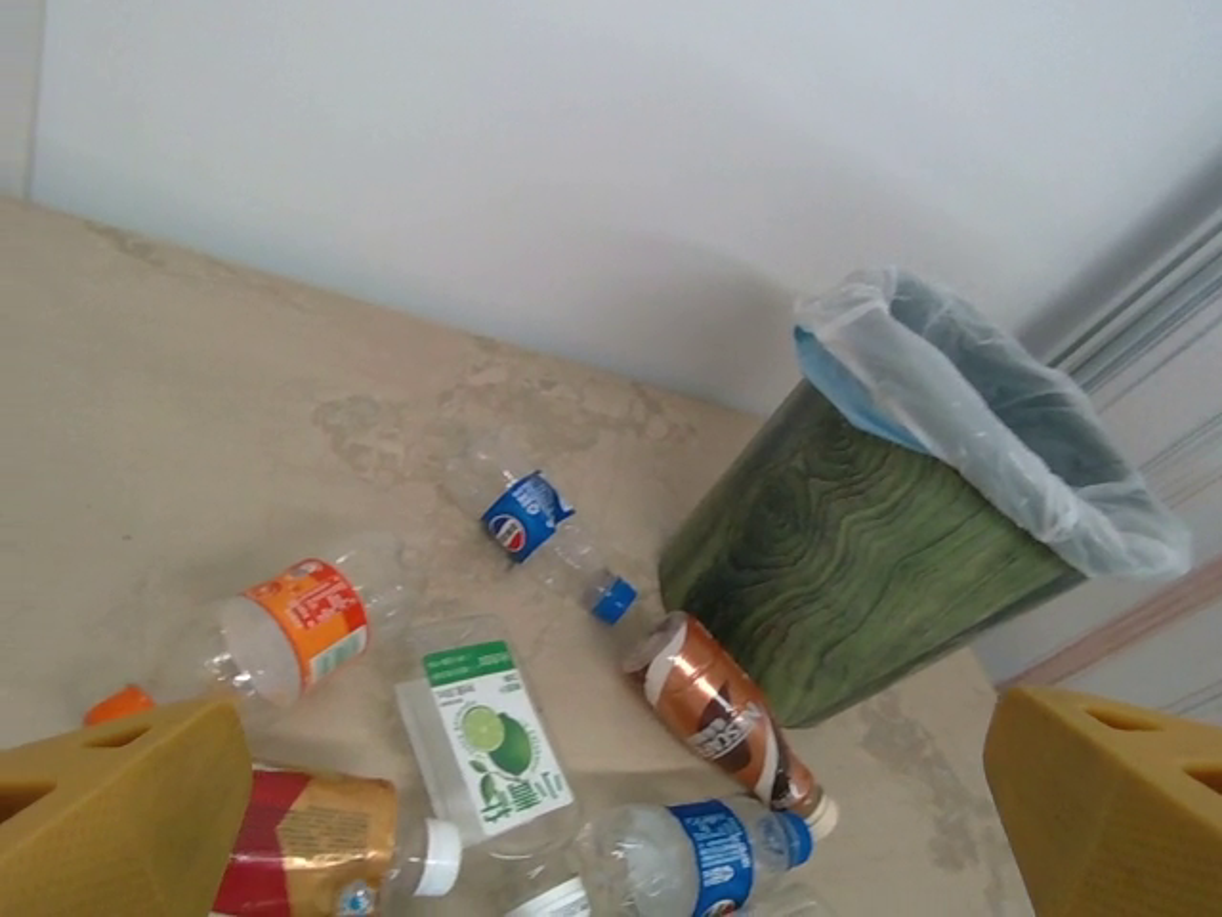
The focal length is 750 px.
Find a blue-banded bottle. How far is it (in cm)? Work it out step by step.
Pixel: (533, 518)
Edge pixels: (461, 450), (623, 612)
Span in the image = √((623 − 461)² + (612 − 450)²) = 229 px
Actual span ≈ 15.5 cm
Distance = focal length × actual span ÷ span in the image = 750 × 15.5 ÷ 229 = 50.8 cm
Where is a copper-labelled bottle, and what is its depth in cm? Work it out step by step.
Pixel: (726, 717)
Edge pixels: (649, 636), (818, 826)
Span in the image = √((818 − 649)² + (826 − 636)²) = 254 px
Actual span ≈ 15.8 cm
Distance = focal length × actual span ÷ span in the image = 750 × 15.8 ÷ 254 = 46.7 cm
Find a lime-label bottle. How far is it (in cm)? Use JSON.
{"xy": [485, 736], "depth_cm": 36.9}
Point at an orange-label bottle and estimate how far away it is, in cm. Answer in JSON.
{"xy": [308, 621], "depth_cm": 33.9}
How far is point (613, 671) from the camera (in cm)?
49.4
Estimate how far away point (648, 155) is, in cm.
60.0
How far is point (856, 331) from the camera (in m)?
0.415
